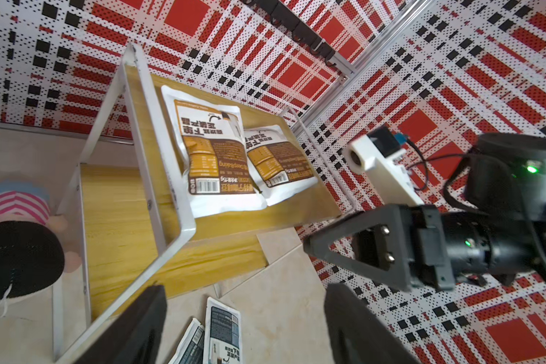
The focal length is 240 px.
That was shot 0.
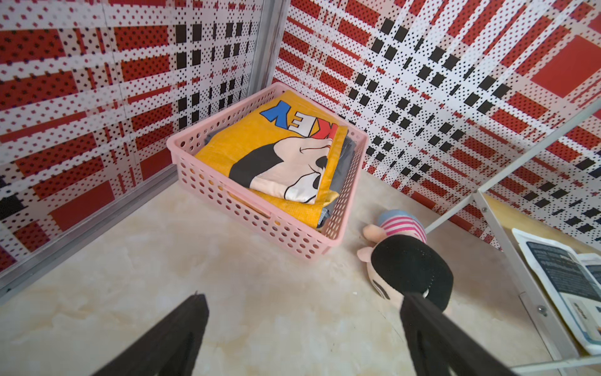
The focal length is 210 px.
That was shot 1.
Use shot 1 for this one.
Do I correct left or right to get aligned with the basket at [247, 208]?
Left.

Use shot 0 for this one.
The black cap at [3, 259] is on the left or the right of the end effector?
Left.

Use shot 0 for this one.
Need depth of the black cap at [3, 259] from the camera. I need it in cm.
29.0 cm.

